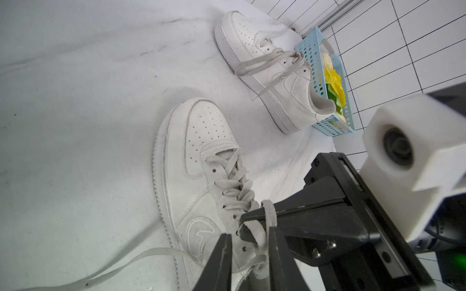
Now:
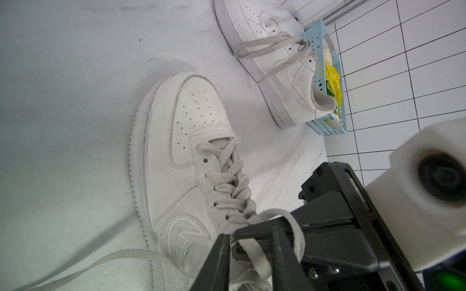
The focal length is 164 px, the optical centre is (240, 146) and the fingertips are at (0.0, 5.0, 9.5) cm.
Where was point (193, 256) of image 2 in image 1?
[208, 250]
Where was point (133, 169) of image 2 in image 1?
[156, 182]
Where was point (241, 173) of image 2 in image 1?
[245, 178]
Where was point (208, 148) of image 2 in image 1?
[215, 159]
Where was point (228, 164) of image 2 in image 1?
[234, 171]
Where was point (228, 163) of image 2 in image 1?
[233, 171]
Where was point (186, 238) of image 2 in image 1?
[202, 236]
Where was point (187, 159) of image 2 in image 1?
[198, 171]
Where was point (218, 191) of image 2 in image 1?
[226, 195]
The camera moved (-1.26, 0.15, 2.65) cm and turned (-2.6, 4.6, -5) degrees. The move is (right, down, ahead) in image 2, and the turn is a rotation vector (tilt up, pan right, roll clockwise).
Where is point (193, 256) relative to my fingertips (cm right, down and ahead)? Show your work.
Same point in image 1: (208, 250)
Lens distortion: small
Without the rotation = (208, 250) rotated by (2.6, -4.6, 5) degrees = (187, 238)
Parallax in y = 238 - 256 = -18 px
Pixels from centre = 238 - 146 = 92 px
Depth = (focal length * move down - pixels from centre * move ahead) / parallax = (164 * 0.15 - 92 * 2.65) / (-18) = (24.6 - 243.8) / (-18) = -219.2 / (-18) = 12.2 cm
Right of the camera ~ -3.6 cm
Down from the camera ~ 7.7 cm
Offset = (right, down, depth) - fingertips = (-3.6, 7.7, 12.2) - (0.0, 5.0, 9.5) = (-3.6, 2.7, 2.7) cm
Between the fingers? no
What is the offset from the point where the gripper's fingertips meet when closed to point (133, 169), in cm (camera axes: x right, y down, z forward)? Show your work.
Same point in image 1: (156, 182)
Lens distortion: small
Without the rotation = (156, 182) rotated by (2.6, -4.6, 5) degrees = (137, 167)
Parallax in x = 137 - 133 = 4 px, too small to triangulate
Depth ~ 15.5 cm
Right of the camera ~ -10.3 cm
Down from the camera ~ 2.1 cm
Offset = (right, down, depth) - fingertips = (-10.3, 2.1, 15.5) - (0.0, 5.0, 9.5) = (-10.3, -2.9, 6.0) cm
Between the fingers? no
